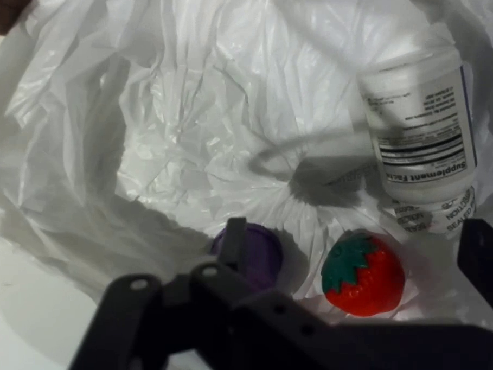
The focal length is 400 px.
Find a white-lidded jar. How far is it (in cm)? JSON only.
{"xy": [414, 94], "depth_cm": 16.8}
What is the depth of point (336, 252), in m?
0.23
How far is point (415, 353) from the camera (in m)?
0.09
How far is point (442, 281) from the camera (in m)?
0.21
